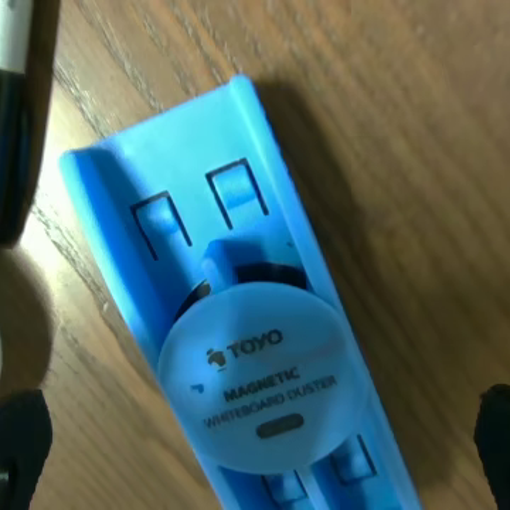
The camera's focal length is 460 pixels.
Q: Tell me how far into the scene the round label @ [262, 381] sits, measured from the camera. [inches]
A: 4.5 in
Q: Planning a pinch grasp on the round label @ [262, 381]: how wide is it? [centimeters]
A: 4.9 cm
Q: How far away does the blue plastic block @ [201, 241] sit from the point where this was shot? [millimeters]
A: 125 mm
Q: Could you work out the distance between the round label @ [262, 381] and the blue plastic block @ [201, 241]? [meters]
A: 0.040 m
